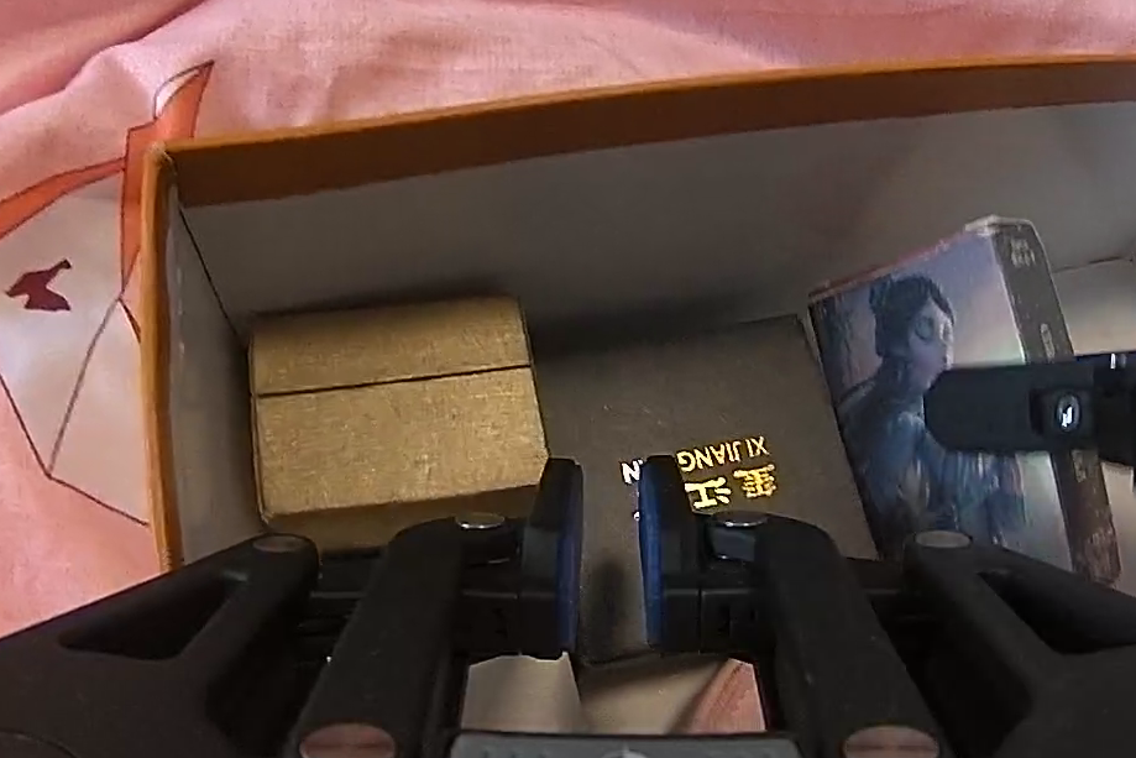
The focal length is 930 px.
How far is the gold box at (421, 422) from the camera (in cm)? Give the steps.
Real span ≈ 5.7 cm
Edges: (255, 437), (538, 412)
Apparent span = √((538 - 255)² + (437 - 412)²) = 284 px
Distance = focal length · real span / apparent span = 930 · 5.7 / 284 = 18.7 cm
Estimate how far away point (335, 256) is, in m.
0.172
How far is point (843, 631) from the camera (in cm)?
8.0
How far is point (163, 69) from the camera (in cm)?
23.0
